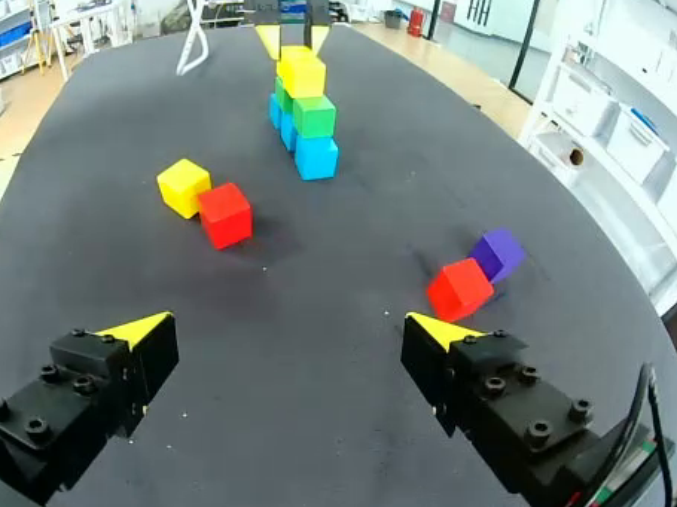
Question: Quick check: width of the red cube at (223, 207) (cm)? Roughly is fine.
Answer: Around 3 cm.

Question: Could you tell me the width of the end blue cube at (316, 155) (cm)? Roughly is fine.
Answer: Around 4 cm.

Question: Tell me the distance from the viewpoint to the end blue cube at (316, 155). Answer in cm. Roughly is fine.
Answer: Around 27 cm.

